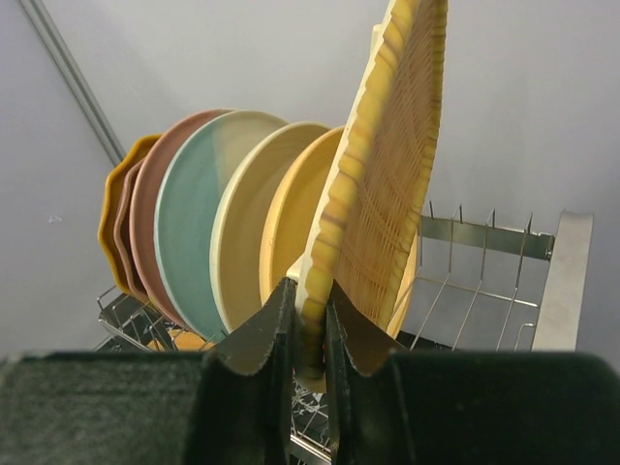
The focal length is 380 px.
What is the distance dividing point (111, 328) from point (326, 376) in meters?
0.31

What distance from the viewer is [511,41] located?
35.2cm

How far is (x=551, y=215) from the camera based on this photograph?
428mm

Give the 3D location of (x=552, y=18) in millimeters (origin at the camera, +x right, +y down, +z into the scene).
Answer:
(208, -190, 327)

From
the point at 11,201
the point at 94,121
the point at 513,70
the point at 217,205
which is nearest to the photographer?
the point at 217,205

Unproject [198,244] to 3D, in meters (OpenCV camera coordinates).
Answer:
(-0.086, 0.006, 0.282)

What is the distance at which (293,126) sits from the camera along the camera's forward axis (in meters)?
0.28

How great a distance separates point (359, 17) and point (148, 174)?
0.29m

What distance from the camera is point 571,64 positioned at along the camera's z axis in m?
0.34

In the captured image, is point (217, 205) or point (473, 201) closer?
point (217, 205)

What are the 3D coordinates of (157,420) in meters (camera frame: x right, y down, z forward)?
(-0.012, 0.015, 0.030)

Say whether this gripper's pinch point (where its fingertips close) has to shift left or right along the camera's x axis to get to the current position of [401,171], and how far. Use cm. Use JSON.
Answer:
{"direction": "right", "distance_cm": 4.9}

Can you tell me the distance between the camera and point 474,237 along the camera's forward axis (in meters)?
0.37

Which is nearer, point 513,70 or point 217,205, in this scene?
point 217,205

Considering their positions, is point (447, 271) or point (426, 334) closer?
point (447, 271)

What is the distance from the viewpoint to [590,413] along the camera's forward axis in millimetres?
31

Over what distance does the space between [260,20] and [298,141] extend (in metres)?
0.29

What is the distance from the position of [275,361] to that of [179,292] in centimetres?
21.7

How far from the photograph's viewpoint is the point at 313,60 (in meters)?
0.48

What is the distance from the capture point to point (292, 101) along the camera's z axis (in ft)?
1.74

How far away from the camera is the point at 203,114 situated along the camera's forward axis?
1.028 ft

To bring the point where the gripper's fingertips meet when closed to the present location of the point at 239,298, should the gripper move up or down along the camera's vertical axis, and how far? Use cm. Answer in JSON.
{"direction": "down", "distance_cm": 2.3}

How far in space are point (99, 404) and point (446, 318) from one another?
66.3cm

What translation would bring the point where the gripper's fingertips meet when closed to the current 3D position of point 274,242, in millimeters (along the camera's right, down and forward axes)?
(-21, -16, 72)

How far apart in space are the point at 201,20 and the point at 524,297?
597 millimetres

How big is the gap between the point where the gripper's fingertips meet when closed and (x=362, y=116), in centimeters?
6.7

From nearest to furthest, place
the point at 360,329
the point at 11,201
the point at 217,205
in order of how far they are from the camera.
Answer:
1. the point at 360,329
2. the point at 217,205
3. the point at 11,201
